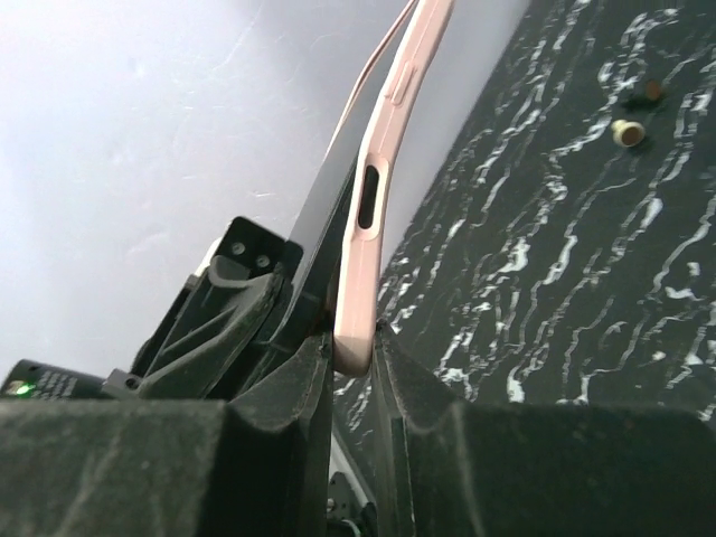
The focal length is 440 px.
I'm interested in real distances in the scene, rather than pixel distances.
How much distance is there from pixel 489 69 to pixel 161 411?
737 millimetres

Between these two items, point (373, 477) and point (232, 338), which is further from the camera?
point (373, 477)

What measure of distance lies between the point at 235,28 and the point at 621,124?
0.467 metres

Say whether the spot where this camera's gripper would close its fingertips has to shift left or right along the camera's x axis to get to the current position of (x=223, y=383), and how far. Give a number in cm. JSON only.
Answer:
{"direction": "left", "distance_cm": 5.0}

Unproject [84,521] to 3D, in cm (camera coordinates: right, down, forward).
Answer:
(-1.8, 1.7, 2.9)

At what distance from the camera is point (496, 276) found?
1.546 feet

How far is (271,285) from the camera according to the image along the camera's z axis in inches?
5.84

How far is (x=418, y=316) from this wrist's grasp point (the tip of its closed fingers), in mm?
416

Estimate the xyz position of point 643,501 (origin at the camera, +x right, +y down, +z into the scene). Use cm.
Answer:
(2.0, 1.6, 3.0)

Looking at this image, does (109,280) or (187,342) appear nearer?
(187,342)

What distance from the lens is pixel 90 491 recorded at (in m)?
0.030

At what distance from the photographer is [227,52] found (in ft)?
1.855

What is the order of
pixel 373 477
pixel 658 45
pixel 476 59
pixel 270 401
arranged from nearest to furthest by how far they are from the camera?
pixel 270 401, pixel 658 45, pixel 373 477, pixel 476 59

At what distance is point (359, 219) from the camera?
0.130 m

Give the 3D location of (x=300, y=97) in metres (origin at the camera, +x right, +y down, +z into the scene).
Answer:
(-0.081, -0.245, 0.612)

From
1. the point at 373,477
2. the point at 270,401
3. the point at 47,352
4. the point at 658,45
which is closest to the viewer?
the point at 270,401

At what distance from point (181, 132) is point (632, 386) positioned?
56.8 centimetres

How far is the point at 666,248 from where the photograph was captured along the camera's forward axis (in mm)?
333

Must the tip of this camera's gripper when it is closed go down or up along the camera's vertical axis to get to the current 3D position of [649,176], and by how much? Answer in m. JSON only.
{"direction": "up", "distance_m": 0.102}

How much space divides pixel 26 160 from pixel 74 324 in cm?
21.8

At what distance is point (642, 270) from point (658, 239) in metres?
0.026

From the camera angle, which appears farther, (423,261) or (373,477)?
(423,261)

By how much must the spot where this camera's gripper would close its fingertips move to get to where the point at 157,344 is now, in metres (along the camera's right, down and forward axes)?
(-0.097, 0.015, 0.065)

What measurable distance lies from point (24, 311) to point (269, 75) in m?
0.449

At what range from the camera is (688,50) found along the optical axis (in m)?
0.388

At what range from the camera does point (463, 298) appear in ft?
1.641

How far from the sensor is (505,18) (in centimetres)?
68.2
